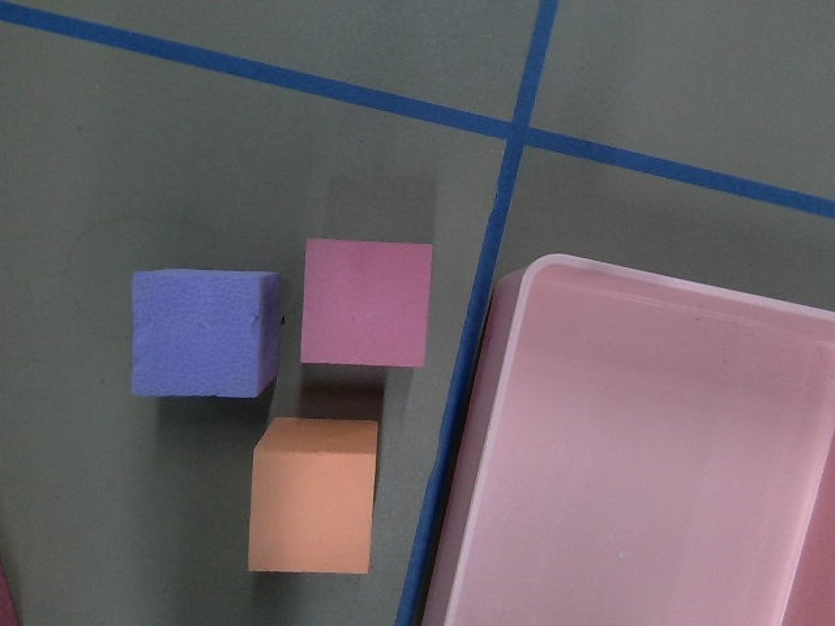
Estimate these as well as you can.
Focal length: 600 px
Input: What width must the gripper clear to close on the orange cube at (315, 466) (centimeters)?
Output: Close to 5.8cm.
